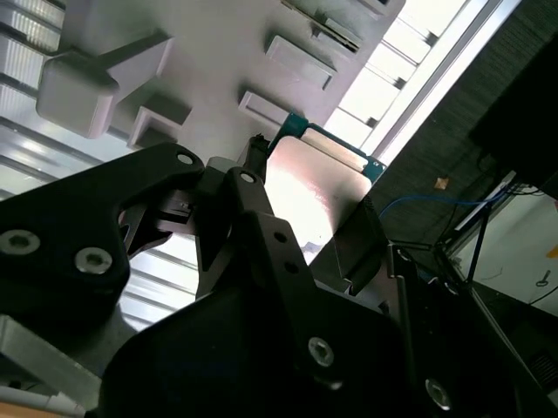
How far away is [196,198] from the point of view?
0.108m

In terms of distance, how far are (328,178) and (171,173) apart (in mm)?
71

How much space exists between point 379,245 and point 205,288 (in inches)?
2.59

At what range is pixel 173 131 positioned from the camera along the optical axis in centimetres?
30.4

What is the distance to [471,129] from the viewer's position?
1169 mm

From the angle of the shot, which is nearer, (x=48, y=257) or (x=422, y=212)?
(x=48, y=257)

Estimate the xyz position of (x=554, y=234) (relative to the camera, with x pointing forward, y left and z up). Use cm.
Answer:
(124.5, -100.8, -10.3)

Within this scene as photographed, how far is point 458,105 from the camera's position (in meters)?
1.127

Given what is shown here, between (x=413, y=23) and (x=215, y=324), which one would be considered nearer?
(x=215, y=324)

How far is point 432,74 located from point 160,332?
0.993 ft

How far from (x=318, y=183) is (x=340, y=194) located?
0.036ft

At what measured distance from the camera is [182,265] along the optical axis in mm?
416

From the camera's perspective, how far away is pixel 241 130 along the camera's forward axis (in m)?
0.305

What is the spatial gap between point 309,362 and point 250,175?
0.072 metres

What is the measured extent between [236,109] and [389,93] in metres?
0.132

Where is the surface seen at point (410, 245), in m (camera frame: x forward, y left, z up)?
(1.416, -0.543, -0.159)

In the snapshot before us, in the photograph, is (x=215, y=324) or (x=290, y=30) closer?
(x=215, y=324)

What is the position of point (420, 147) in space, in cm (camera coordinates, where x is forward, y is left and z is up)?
(120.5, -50.0, 20.6)

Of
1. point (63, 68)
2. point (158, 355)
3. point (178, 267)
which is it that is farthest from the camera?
point (178, 267)

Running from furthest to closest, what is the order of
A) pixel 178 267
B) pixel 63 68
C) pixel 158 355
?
pixel 178 267, pixel 63 68, pixel 158 355

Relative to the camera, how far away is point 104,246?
6.9 centimetres

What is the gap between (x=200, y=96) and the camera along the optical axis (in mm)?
288

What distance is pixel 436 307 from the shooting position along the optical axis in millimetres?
97
